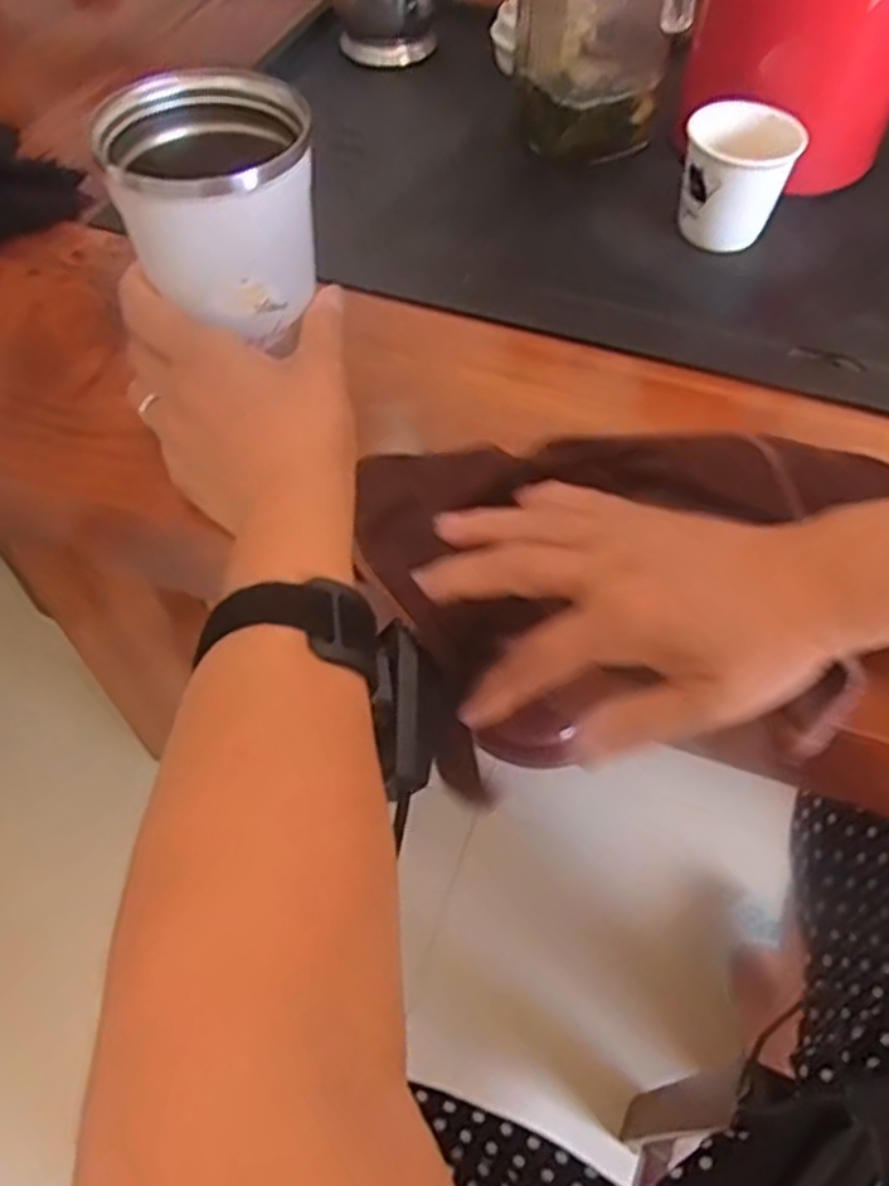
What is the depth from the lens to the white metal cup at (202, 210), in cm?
35.5
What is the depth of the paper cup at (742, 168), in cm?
48.0
